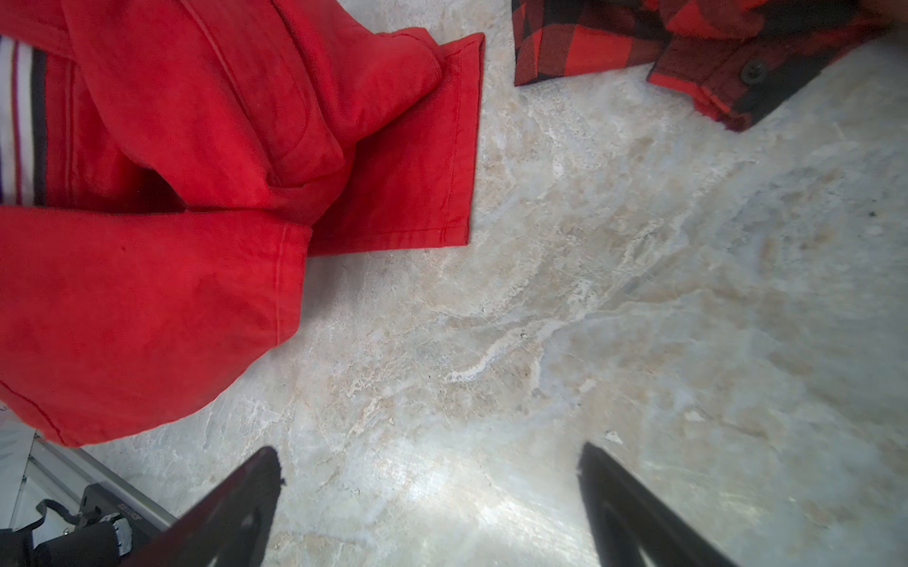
The Euclidean distance from the gripper fingertips to the cloth seen at (739,54) is 10.1 inches.
